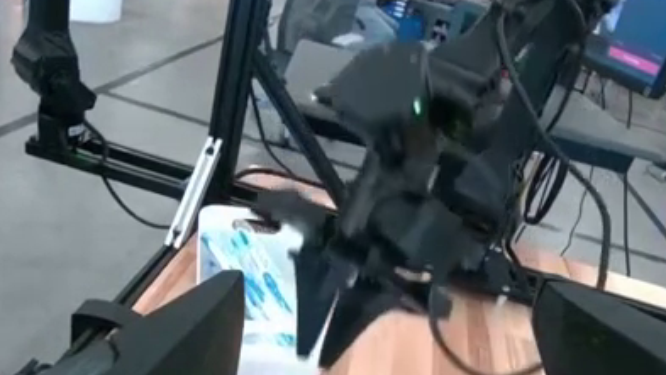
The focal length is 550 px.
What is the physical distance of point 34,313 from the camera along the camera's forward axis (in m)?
1.65

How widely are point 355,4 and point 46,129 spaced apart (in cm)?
298.0

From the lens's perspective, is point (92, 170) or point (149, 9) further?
point (149, 9)

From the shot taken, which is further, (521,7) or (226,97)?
(226,97)

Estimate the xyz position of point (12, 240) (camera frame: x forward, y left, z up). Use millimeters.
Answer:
(1916, 1117, -183)

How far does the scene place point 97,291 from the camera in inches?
70.63

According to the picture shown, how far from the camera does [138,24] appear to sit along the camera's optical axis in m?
4.57

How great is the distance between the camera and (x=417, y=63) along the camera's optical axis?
387 mm

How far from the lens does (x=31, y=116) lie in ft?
9.15

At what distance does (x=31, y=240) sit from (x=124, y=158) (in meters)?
1.38

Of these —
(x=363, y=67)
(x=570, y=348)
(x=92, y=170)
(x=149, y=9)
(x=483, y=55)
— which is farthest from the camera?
(x=149, y=9)

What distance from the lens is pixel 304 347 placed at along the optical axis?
40.7cm

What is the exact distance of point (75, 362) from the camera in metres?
0.07

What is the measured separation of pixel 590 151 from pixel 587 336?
1159mm

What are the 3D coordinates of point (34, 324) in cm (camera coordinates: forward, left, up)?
(160.1, 87.3, -40.2)

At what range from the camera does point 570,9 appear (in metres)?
0.52

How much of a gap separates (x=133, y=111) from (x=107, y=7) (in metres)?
1.62

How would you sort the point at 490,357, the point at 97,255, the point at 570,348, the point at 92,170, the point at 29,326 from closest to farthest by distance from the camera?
the point at 570,348 < the point at 490,357 < the point at 92,170 < the point at 29,326 < the point at 97,255

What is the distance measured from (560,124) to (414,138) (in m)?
0.86

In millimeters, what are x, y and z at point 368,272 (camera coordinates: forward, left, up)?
(406, -26, -63)

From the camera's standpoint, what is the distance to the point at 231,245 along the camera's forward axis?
621 millimetres

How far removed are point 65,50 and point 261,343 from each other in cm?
48.1

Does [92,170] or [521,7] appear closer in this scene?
[521,7]
